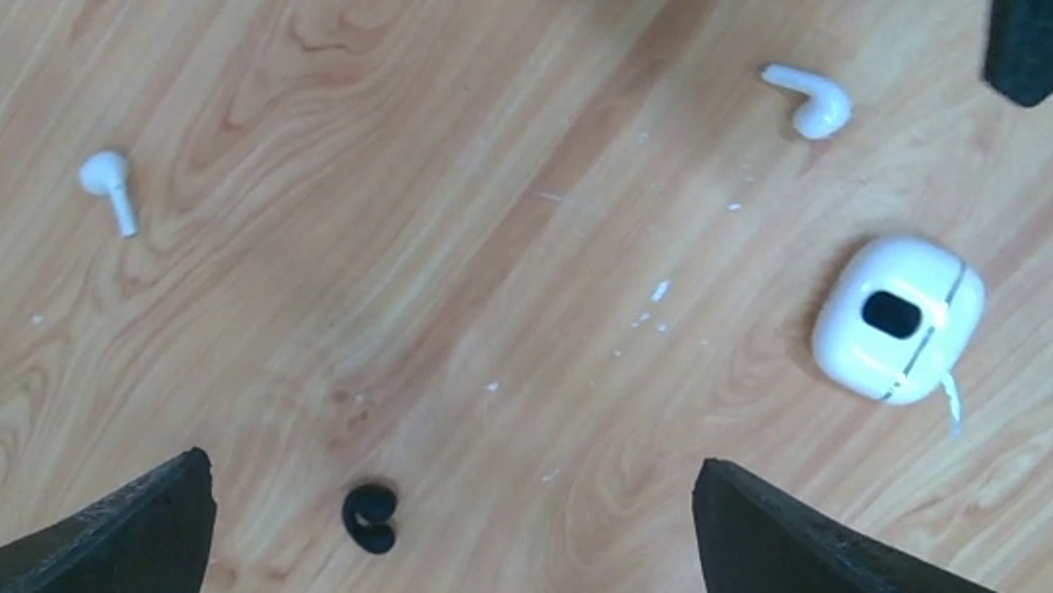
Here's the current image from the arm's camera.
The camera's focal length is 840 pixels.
**Question:** Width across the white charging case, please. Report lengths in inches.
**Answer:** Roughly 1.8 in.

**Question:** Camera-to-small white plastic earbud located at [820, 117] range? Report lengths in inches.
**Answer:** Roughly 10.8 in.

